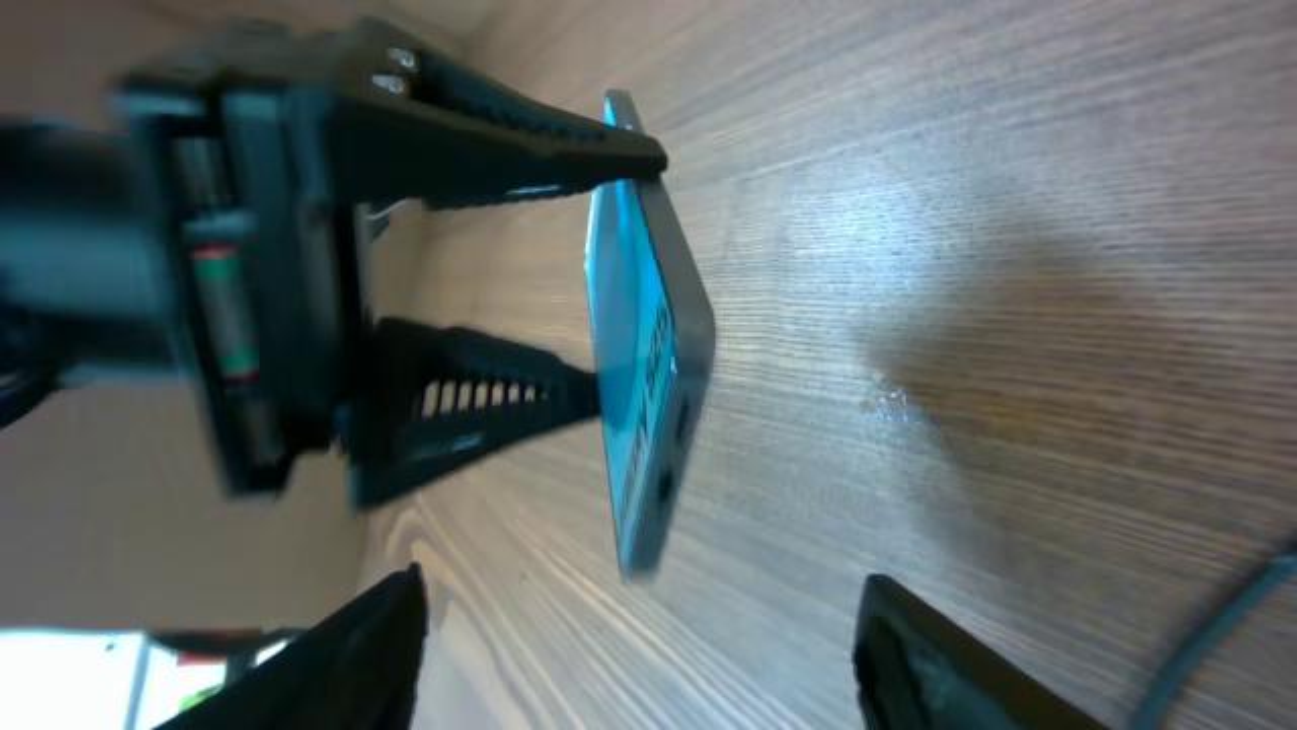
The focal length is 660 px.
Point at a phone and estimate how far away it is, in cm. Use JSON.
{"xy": [651, 307], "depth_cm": 12.6}
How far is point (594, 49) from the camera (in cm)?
51.5
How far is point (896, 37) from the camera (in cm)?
27.0
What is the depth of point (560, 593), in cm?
41.4
